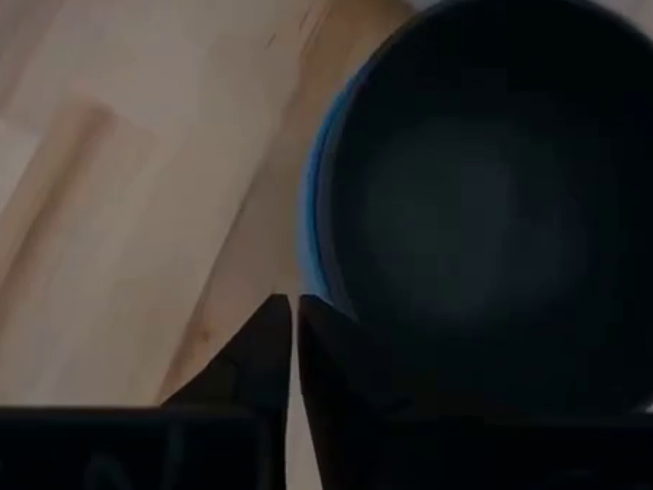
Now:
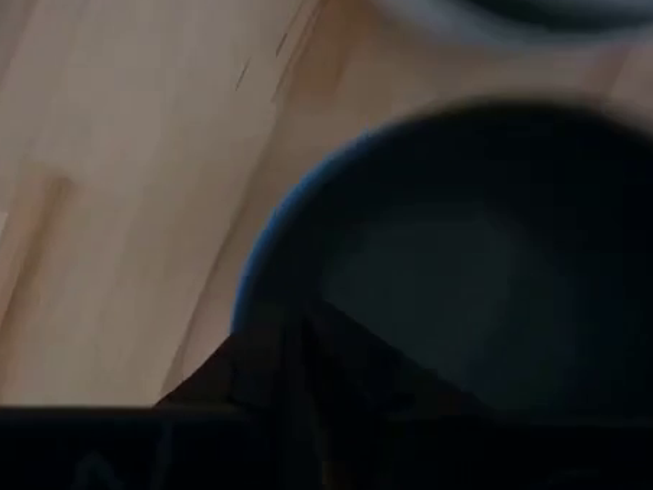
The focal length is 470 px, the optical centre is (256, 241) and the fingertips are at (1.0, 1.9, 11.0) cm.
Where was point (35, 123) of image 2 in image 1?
[79, 60]
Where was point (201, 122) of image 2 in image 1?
[232, 75]
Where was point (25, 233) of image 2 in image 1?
[54, 160]
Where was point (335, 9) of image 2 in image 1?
out of view
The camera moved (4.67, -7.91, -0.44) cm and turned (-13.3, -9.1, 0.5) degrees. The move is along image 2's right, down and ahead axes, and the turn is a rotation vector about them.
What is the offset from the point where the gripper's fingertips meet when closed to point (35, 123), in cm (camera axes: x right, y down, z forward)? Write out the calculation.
In image 1: (79, 60)
Lens distortion: small
Corrected for the turn = (79, 60) rotated by (13.3, 9.1, -0.5) degrees = (142, -66)
Disparity in y = -66 − 123 = -189 px
Pixels from centre = -66 − 241 = -307 px
Depth = (focal length × move down − pixels from centre × move ahead) ÷ disparity = (470 × (-7.91) − (-307) × (-0.44)) ÷ (-189) = (-3717.7 − 135.08) ÷ (-189) = -3852.78 ÷ (-189) = 20.4 cm
Right of the camera = (x − centre x) × depth ÷ focal length = (35 − 256) × 20.4 ÷ 470 = -9.6 cm
Down from the camera = (y − centre y) × depth ÷ focal length = (123 − 241) × 20.4 ÷ 470 = -5.1 cm
Offset = (right, down, depth) − fingertips = (-9.6, -5.1, 20.4) − (1.0, 1.9, 11.0) = (-10.6, -7.0, 9.4) cm
Between the fingers? no
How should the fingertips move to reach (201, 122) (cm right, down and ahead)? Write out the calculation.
In image 1: (232, 75)
Lens distortion: small
Corrected for the turn = (232, 75) rotated by (13.3, 9.1, -0.5) degrees = (307, -63)
Disparity in y = -63 − 122 = -185 px
Pixels from centre = -63 − 241 = -304 px
Depth = (focal length × move down − pixels from centre × move ahead) ÷ disparity = (470 × (-7.91) − (-304) × (-0.44)) ÷ (-185) = (-3717.7 − 133.76) ÷ (-185) = -3851.46 ÷ (-185) = 20.8 cm
Right of the camera = (x − centre x) × depth ÷ focal length = (201 − 256) × 20.8 ÷ 470 = -2.4 cm
Down from the camera = (y − centre y) × depth ÷ focal length = (122 − 241) × 20.8 ÷ 470 = -5.3 cm
Offset = (right, down, depth) − fingertips = (-2.4, -5.3, 20.8) − (1.0, 1.9, 11.0) = (-3.4, -7.2, 9.8) cm
Between the fingers? no
